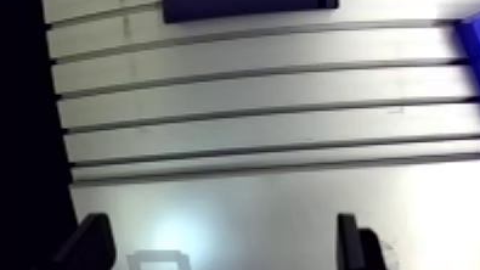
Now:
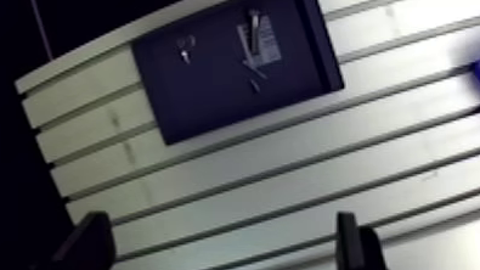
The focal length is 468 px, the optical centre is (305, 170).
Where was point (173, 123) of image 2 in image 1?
[176, 6]
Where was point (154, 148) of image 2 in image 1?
[151, 28]
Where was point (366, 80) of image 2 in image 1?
[358, 10]
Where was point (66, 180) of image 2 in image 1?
[59, 43]
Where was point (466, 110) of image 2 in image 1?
[442, 59]
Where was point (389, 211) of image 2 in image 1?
[352, 134]
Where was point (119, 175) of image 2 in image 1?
[111, 47]
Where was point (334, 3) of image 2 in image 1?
out of view
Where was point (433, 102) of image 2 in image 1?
[414, 44]
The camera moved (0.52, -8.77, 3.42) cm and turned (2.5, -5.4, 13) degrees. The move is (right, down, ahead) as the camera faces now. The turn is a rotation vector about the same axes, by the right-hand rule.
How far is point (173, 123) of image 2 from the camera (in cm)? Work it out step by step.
In image 1: (176, 6)
Lens distortion: too large to triangulate
Depth: about 52.0 cm
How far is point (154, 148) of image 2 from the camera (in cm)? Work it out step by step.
In image 1: (151, 28)
Lens distortion: too large to triangulate
Depth: about 54.0 cm
